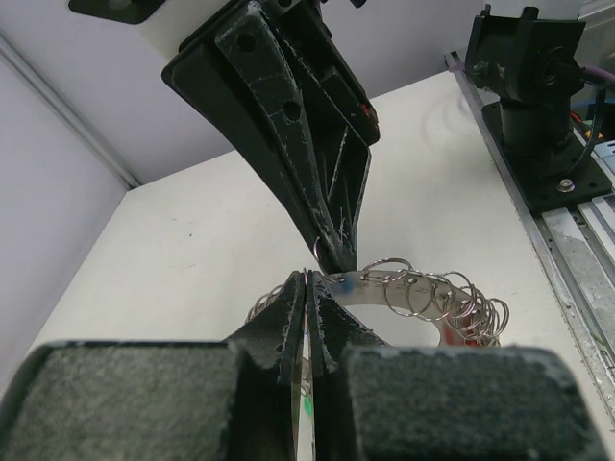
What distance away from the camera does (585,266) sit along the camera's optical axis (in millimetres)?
308

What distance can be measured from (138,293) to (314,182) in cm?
46.2

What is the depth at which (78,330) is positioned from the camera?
0.548m

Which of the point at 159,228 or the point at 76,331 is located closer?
the point at 76,331

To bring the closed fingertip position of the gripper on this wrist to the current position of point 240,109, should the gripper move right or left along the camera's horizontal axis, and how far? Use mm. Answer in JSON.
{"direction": "left", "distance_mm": 31}

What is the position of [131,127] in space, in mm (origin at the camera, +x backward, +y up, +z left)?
(-790, 226, 373)

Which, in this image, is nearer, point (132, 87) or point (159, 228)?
point (159, 228)

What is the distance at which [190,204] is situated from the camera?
66.5 centimetres

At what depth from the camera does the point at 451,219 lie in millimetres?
397

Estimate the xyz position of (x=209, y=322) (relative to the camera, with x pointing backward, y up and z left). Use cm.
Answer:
(-44.7, -10.4, 11.7)

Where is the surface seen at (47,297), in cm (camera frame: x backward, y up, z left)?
(-63.4, -10.7, 44.3)

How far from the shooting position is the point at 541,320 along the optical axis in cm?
29.1

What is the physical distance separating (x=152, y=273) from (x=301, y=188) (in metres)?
0.462

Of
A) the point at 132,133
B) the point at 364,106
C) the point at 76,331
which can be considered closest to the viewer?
the point at 364,106

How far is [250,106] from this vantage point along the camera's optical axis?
0.567 ft

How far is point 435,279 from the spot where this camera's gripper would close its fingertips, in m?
0.063

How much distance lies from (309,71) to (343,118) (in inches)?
1.25

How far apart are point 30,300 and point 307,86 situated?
65.1 centimetres

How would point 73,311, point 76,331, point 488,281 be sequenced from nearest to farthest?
point 488,281 → point 76,331 → point 73,311

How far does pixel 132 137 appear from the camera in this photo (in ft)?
2.656

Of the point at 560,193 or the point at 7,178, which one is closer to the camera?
the point at 560,193

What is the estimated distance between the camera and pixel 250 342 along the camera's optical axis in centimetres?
7.8

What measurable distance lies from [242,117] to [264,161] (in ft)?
0.073

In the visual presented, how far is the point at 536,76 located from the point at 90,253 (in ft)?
2.420

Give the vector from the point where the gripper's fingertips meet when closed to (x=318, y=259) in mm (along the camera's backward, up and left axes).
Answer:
(-32, 6, -5)

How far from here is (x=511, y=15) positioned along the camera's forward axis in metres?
0.319

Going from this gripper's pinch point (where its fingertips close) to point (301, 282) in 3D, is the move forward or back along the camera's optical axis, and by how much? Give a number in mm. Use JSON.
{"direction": "back", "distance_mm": 21}
